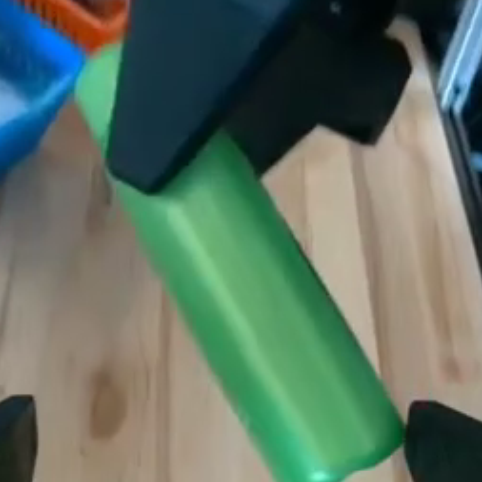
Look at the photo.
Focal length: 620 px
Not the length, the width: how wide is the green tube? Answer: Approx. 1.0 inches.
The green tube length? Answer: Approx. 2.5 inches.
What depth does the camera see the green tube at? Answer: Approx. 4.4 inches.
